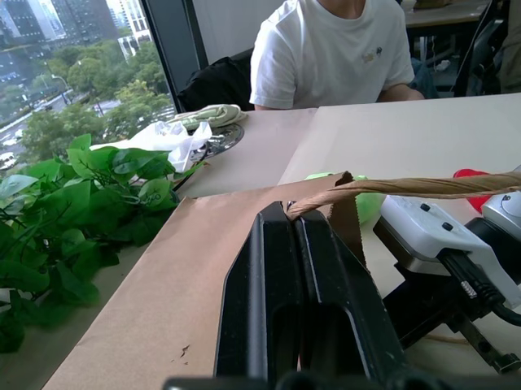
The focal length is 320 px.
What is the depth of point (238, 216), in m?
0.200
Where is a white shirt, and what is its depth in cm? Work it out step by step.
Position in the image: (315, 58)
Opposite edges: (253, 54), (409, 54)
Size in the image = 409 - 253 = 156 px
Actual size ~ 43.8 cm
Depth = focal length * actual size / size in the image = 320 * 43.8 / 156 = 89.8 cm
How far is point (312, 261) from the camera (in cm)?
6.6
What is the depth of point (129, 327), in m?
0.160
